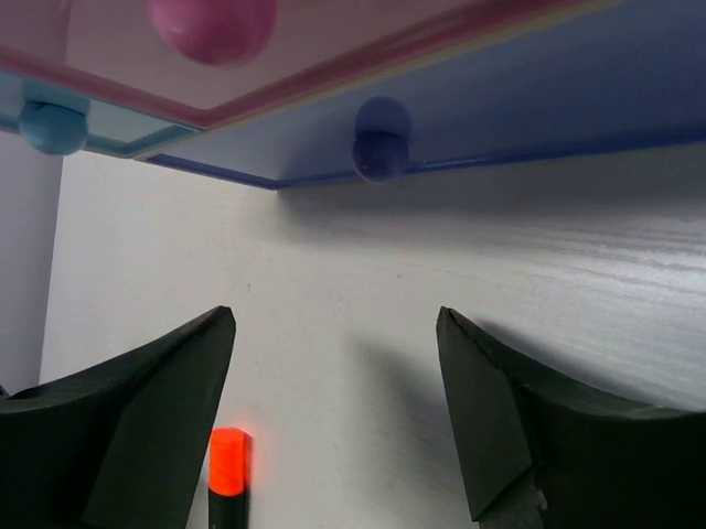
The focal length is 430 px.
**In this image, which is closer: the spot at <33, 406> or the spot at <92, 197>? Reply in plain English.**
Measured from the camera, the closer of the spot at <33, 406> and the spot at <92, 197> is the spot at <33, 406>.

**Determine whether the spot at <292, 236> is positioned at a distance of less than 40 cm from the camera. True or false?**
True.

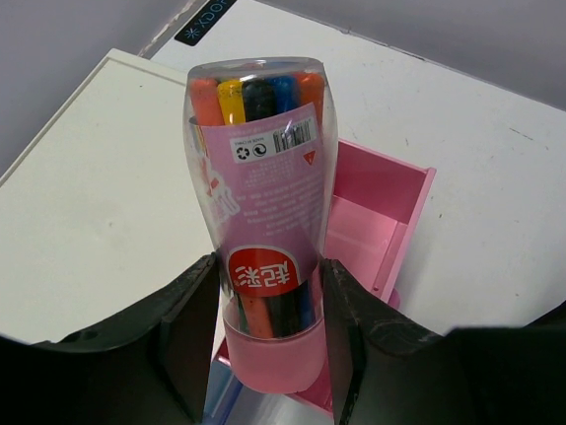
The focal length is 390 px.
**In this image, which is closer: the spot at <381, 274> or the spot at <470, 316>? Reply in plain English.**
Measured from the camera, the closer of the spot at <381, 274> and the spot at <470, 316> is the spot at <381, 274>.

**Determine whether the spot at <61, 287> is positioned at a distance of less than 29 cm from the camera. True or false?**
True.

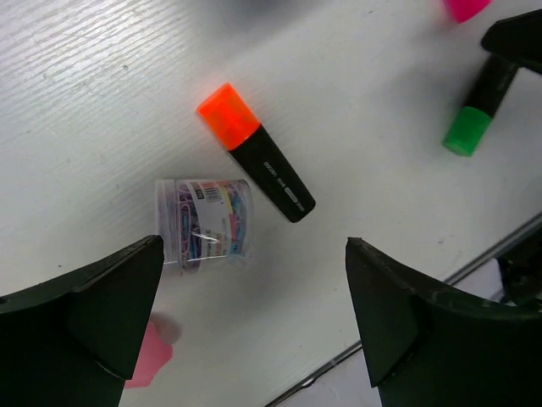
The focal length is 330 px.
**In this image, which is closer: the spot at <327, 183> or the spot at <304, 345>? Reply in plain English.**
Measured from the camera, the closer of the spot at <327, 183> and the spot at <304, 345> is the spot at <327, 183>.

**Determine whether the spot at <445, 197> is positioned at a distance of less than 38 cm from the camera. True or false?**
True.

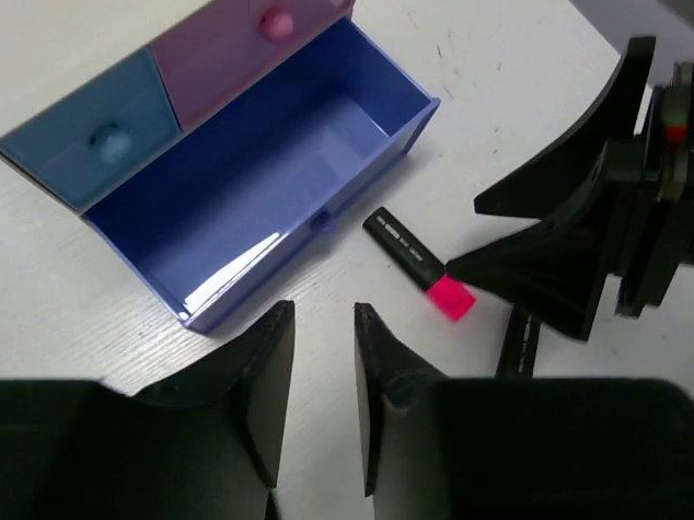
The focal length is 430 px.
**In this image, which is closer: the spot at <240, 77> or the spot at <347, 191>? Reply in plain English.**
Measured from the camera, the closer of the spot at <240, 77> and the spot at <347, 191> is the spot at <240, 77>.

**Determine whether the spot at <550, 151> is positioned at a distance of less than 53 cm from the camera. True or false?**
True.

